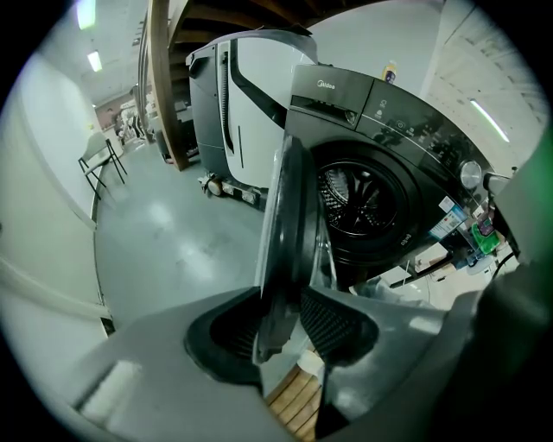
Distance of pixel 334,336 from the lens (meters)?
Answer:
about 0.06 meters
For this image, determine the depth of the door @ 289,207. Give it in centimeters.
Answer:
about 9 centimeters
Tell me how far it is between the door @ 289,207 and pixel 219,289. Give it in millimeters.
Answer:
about 717 millimeters
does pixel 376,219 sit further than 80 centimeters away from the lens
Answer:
no
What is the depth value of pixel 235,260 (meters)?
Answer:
about 0.73 meters
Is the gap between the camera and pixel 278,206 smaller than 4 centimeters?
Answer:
no
